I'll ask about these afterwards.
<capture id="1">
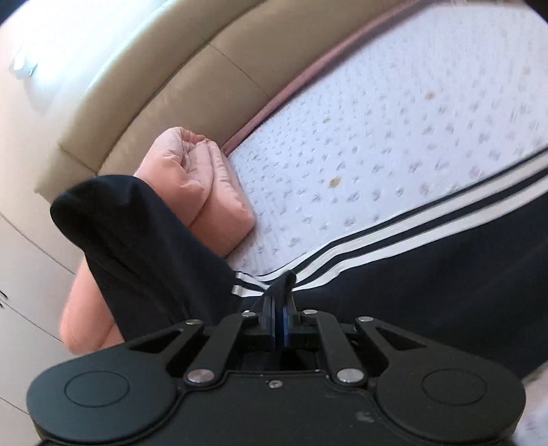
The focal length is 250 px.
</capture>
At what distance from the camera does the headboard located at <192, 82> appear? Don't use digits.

sixty-eight centimetres

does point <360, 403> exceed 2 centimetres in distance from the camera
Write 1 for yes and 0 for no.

1

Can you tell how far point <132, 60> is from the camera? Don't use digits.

fifty-nine centimetres

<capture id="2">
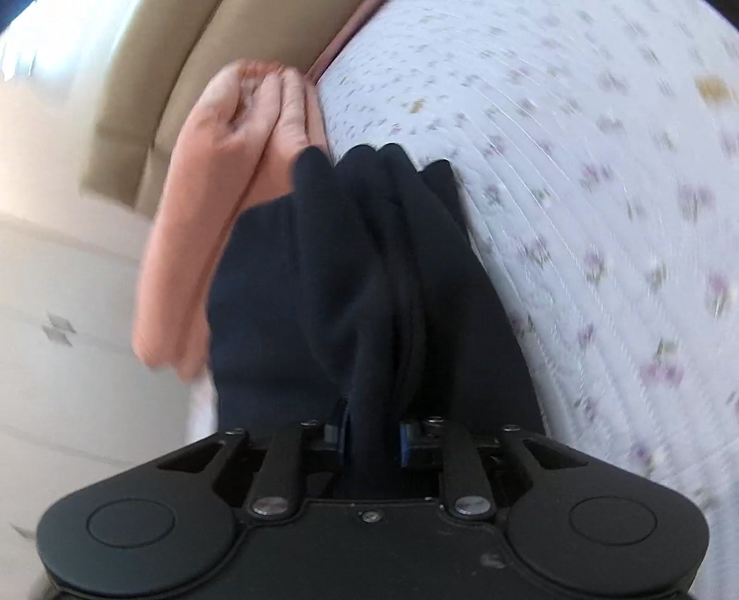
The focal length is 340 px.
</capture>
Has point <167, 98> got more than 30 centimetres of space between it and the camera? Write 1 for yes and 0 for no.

1

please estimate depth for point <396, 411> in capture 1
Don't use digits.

four centimetres

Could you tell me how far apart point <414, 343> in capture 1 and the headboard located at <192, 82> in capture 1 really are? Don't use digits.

eighty-eight centimetres

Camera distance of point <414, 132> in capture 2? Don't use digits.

twenty-three centimetres

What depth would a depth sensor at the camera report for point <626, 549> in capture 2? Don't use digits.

four centimetres

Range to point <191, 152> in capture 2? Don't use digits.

thirty centimetres

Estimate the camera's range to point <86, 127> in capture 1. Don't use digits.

sixty-eight centimetres

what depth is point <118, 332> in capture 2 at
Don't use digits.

one hundred twenty centimetres

